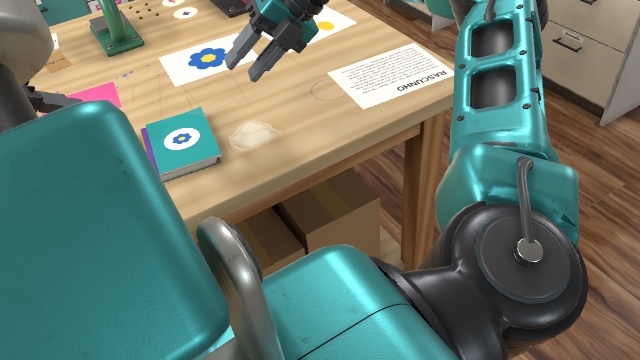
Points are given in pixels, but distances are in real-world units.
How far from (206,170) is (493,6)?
54.8cm

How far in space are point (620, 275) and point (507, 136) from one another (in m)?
1.542

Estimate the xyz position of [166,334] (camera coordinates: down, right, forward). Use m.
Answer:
(0.043, -0.043, 0.141)

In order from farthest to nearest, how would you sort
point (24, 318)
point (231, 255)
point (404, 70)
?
point (404, 70), point (231, 255), point (24, 318)

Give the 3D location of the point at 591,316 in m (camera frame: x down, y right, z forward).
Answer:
(0.410, 0.815, 1.526)

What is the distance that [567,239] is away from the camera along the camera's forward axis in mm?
316

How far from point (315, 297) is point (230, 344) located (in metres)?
0.049

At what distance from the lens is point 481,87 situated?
418 mm

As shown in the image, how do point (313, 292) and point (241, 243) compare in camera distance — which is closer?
point (241, 243)

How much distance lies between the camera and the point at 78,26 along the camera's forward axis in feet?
4.224

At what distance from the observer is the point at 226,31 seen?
47.21 inches

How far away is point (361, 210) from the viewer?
1.232 metres

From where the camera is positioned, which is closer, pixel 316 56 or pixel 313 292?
pixel 313 292

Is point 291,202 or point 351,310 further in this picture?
point 291,202

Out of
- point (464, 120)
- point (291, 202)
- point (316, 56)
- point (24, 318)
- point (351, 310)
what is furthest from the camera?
point (291, 202)

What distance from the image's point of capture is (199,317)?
145 millimetres

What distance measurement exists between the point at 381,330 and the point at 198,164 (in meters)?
0.650

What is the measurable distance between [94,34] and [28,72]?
3.770 ft

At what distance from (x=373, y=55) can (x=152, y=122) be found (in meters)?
0.467

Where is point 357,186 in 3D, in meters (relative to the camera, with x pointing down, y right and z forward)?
(0.016, 0.094, 1.275)

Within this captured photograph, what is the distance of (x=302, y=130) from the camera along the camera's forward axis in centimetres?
90.4

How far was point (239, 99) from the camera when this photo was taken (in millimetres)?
991

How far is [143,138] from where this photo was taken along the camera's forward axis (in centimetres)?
90.7
